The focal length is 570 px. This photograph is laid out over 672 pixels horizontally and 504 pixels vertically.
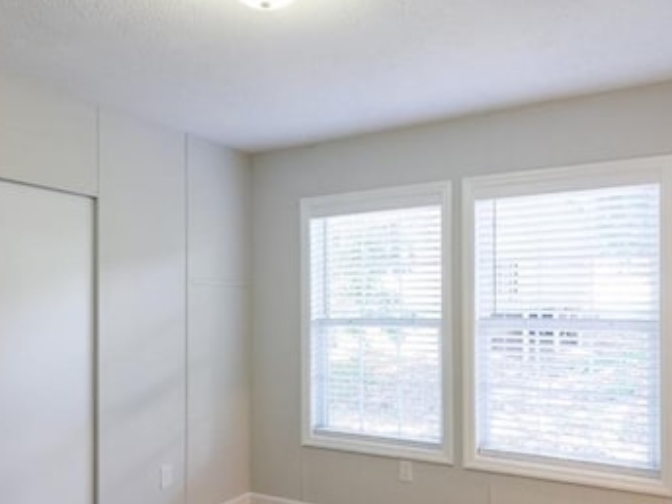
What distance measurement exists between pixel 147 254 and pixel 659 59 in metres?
2.83

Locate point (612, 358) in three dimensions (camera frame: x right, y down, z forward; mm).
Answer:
(1446, 565, 3012)

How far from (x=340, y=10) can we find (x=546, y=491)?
265 centimetres

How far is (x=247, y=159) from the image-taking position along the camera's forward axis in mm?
4260

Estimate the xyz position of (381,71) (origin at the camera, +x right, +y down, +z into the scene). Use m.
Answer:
(0.21, -0.85, 2.81)

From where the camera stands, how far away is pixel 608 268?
10.0ft

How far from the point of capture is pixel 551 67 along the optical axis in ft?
9.16

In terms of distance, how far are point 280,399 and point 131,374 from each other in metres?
1.15

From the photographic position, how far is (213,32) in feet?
7.82

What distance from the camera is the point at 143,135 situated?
136 inches

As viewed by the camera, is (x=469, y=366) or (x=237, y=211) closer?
(x=469, y=366)

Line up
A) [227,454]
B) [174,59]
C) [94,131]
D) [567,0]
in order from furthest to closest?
[227,454] > [94,131] > [174,59] > [567,0]

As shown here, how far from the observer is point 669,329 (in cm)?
288

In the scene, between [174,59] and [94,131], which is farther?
[94,131]

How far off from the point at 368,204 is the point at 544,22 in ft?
5.42

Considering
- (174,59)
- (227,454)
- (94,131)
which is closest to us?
(174,59)

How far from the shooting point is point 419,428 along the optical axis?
11.6 feet

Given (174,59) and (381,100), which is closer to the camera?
(174,59)

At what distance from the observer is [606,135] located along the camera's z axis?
122 inches

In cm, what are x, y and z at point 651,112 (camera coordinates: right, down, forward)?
(159, -70, 302)

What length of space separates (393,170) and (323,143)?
569mm

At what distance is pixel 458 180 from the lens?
3.48 m

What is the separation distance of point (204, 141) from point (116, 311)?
1330 mm
